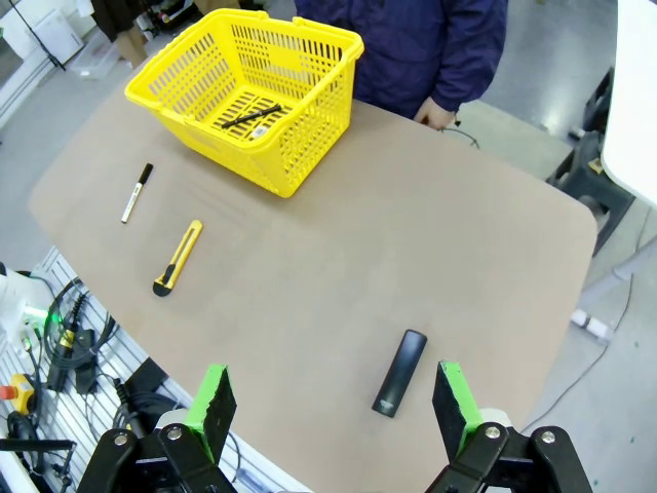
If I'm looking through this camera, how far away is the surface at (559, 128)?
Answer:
168.7 centimetres
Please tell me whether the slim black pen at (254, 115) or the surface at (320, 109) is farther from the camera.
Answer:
the slim black pen at (254, 115)
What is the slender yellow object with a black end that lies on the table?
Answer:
A utility knife
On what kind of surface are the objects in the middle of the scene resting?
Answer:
They are resting on a plain tan tabletop with rounded corners.
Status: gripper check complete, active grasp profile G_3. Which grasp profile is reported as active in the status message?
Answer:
The active grasp profile is reported as G_3.
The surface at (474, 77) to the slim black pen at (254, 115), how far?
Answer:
46.3 centimetres
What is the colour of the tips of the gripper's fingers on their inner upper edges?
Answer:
Bright green
